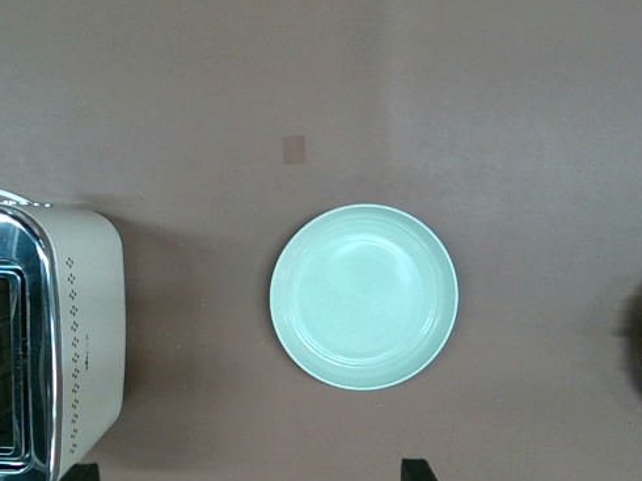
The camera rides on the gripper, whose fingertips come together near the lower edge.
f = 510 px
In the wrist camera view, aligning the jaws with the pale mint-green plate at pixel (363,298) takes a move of 9 cm right and 1 cm up.
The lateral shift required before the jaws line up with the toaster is 16 cm left.
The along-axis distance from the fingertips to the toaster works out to 26 cm.
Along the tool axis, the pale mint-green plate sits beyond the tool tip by 39 cm.
